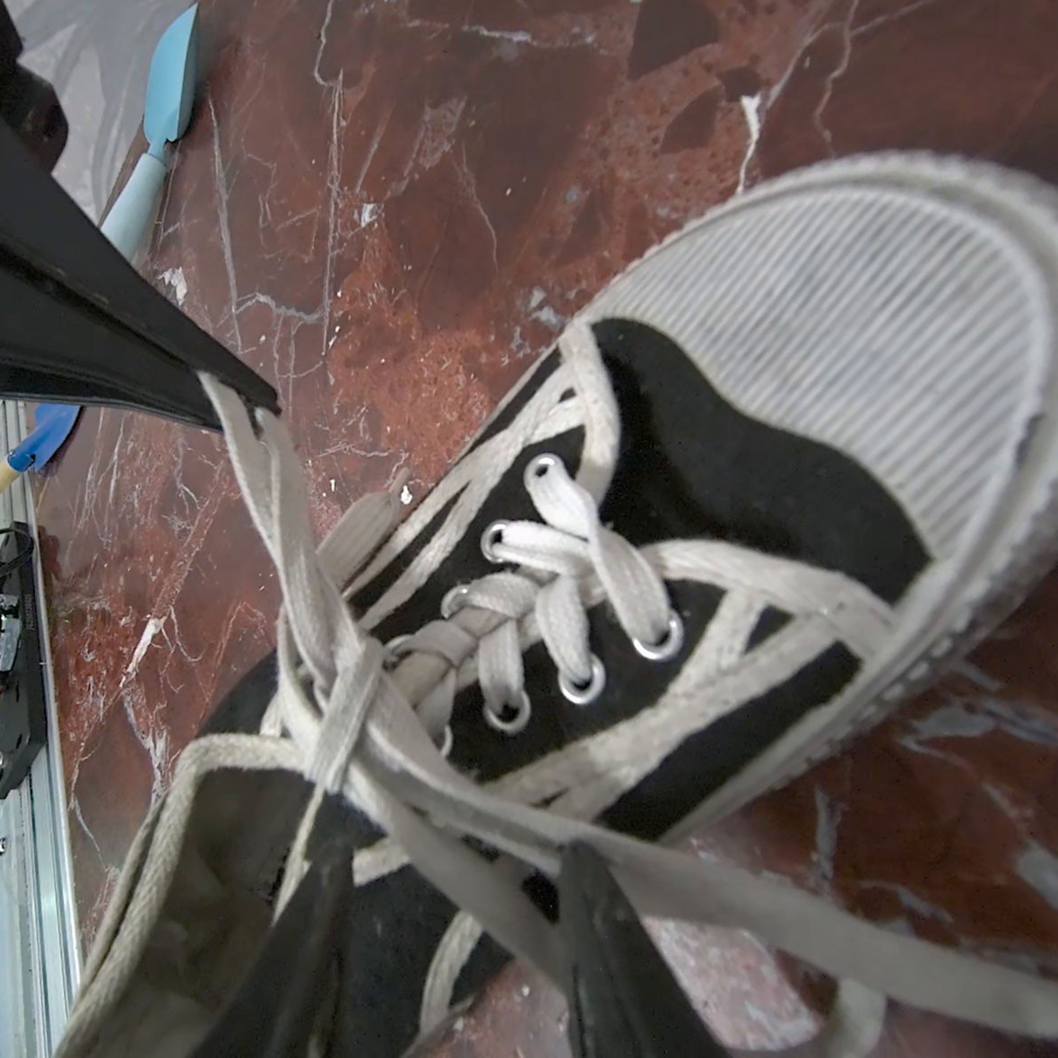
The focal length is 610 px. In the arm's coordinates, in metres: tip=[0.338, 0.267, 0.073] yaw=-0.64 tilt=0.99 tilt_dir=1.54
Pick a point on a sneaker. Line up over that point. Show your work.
Sneaker: at (802, 455)
Going straight down, the gripper lands at: (458, 866)
Error right in the image ≈ 0.054 m
Error up in the image ≈ 0.058 m
Image right, in the arm's axes = (cos(yaw), sin(yaw)) = (cos(-0.64), sin(-0.64)) = (0.802, -0.597)
Image up, in the arm's axes = (-sin(yaw), cos(yaw)) = (0.597, 0.802)
Move = error right · image right + error up · image up = 0.054 · (0.802, -0.597) + 0.058 · (0.597, 0.802) = (0.078, 0.014) m
Goal = tip + move = (0.338, 0.267) + (0.078, 0.014) = (0.416, 0.281) m
Length of the move = √(0.078² + 0.014²) = 0.079 m
Lined up already (within 0.02 m)? 0.079 ≥ 0.02, so no
